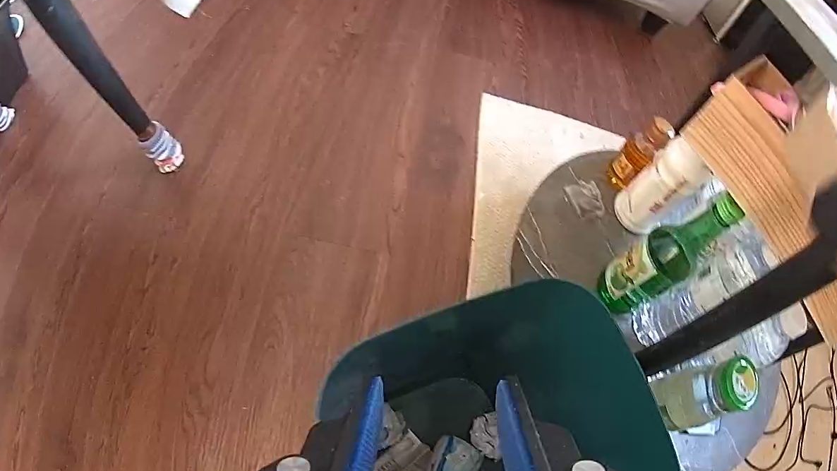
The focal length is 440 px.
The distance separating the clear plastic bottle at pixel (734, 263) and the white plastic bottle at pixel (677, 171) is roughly 14 cm.
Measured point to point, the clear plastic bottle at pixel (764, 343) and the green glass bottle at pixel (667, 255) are 13 cm apart.
